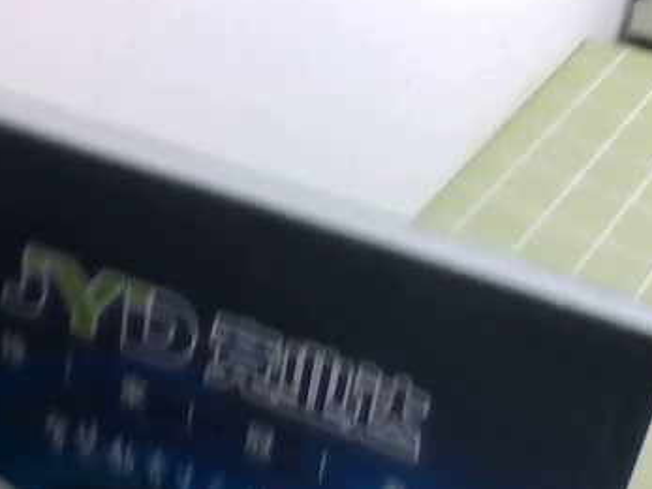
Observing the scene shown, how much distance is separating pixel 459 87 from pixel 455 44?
43 millimetres

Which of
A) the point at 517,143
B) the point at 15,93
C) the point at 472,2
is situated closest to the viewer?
the point at 15,93

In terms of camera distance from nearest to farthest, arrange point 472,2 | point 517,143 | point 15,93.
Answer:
point 15,93 → point 472,2 → point 517,143

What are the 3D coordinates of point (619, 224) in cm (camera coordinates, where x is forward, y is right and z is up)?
(82.4, 20.9, 1.4)

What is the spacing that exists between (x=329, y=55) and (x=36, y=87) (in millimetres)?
223

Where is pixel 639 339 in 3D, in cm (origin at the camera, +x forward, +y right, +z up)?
(25.7, 7.0, -2.1)

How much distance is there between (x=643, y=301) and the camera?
0.753m

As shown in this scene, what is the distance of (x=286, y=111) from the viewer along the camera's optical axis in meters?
0.581

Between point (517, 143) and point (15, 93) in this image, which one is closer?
point (15, 93)

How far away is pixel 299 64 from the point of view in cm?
57.6

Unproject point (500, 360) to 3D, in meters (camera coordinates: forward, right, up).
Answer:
(0.272, 0.042, -0.028)

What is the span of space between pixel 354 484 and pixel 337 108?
1.172 ft

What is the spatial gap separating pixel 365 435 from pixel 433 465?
1.9cm

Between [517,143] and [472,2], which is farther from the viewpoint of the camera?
[517,143]

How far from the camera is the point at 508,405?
276 mm

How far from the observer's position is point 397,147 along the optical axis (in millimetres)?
727

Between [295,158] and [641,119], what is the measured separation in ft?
1.442

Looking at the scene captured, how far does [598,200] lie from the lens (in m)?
0.849

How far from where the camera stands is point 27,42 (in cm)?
39.6

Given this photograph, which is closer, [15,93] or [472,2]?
[15,93]

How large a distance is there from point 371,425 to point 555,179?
60.7 cm

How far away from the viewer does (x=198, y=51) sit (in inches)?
19.31

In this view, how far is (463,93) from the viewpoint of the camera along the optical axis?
31.48 inches
